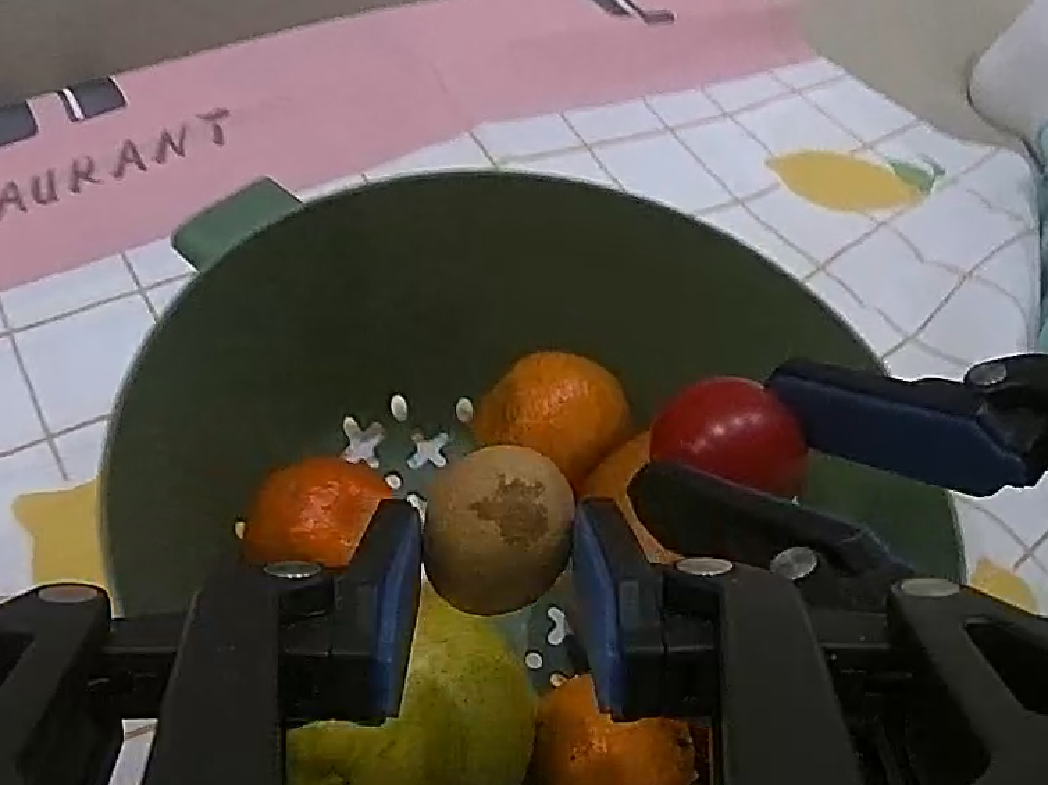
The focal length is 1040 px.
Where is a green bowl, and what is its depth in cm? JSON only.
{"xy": [446, 256], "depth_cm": 29.0}
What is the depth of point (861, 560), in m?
0.136
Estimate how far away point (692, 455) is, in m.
0.179
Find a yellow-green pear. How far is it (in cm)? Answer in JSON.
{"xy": [427, 719], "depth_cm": 19.5}
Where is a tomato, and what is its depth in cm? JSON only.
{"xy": [729, 436], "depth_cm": 18.0}
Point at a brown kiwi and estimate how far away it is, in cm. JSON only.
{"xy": [499, 527], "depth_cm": 14.3}
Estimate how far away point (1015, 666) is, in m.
0.083
